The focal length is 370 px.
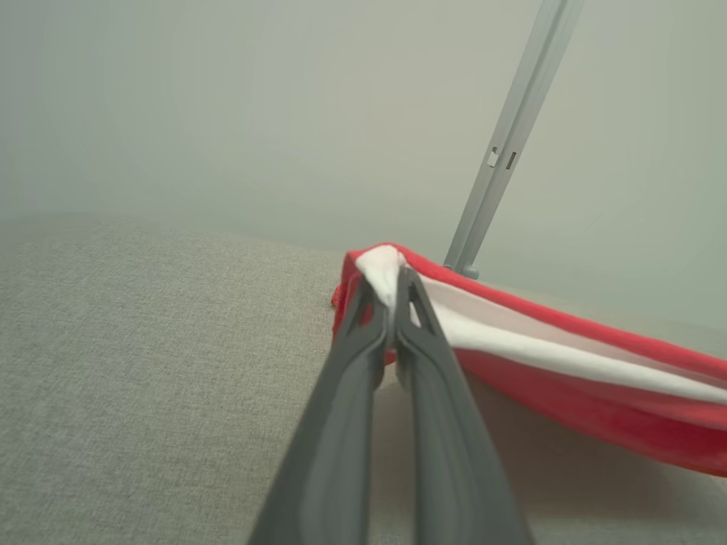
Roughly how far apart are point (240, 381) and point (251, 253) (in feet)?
0.578

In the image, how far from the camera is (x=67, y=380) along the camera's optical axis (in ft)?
0.715

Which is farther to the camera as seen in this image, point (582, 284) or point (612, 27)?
point (582, 284)

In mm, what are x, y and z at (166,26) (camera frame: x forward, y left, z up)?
(560, 309, 386)

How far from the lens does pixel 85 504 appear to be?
16.9cm

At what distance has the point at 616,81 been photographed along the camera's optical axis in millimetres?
636

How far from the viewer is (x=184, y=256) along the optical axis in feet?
1.167

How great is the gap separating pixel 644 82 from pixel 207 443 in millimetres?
871

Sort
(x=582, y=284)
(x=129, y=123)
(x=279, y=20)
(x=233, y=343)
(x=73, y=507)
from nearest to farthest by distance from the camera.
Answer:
(x=73, y=507)
(x=233, y=343)
(x=279, y=20)
(x=129, y=123)
(x=582, y=284)

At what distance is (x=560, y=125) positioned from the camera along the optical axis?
672 millimetres

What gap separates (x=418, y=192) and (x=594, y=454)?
1.800ft

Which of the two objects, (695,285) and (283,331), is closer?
(283,331)

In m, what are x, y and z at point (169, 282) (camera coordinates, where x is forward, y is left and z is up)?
(0.314, 0.163, -0.008)

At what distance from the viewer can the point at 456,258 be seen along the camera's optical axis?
0.801 meters

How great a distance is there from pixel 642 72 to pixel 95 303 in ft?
2.914

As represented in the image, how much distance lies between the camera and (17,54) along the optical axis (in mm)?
565

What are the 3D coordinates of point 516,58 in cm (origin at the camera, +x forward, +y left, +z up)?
(60.8, -26.5, 37.0)

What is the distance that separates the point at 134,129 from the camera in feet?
2.081

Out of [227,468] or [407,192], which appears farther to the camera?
[407,192]

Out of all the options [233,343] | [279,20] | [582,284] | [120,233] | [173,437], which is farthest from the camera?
[582,284]

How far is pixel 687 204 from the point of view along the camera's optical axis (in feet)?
2.522

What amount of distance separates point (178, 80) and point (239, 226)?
27.0 cm

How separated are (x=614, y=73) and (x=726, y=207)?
1.493 feet
